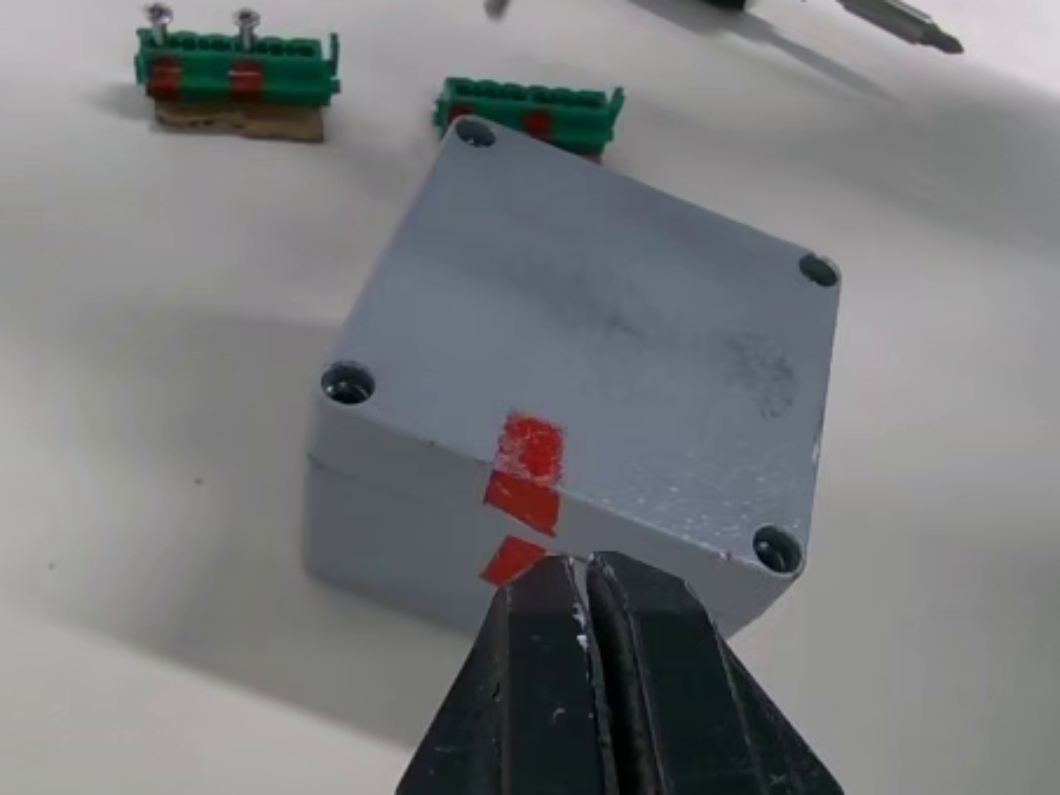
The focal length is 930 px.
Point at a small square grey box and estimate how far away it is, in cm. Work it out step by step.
Pixel: (582, 362)
Endpoints: (346, 329), (812, 496)
Size in the image = √((812 - 346)² + (496 - 329)²) = 495 px
Physical size ≈ 7.0 cm
Distance from the camera = focal length · physical size / size in the image = 930 · 7.0 / 495 = 13.2 cm
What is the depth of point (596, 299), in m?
0.145
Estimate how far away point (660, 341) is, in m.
0.143
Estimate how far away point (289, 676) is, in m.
0.151
